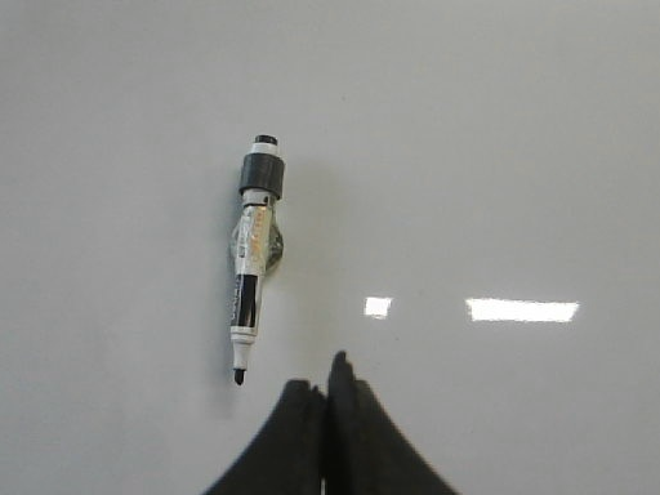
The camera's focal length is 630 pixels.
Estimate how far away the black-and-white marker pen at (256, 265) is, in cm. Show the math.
True size ≈ 10.6 cm
Endpoints: (255, 337), (259, 136)
Apparent size = √((259 - 255)² + (337 - 136)²) = 201 px
Distance = focal length × true size / apparent size = 630 × 10.6 / 201 = 33.2 cm
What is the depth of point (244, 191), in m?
0.33
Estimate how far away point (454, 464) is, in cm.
35.7
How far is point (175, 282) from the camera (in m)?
0.37
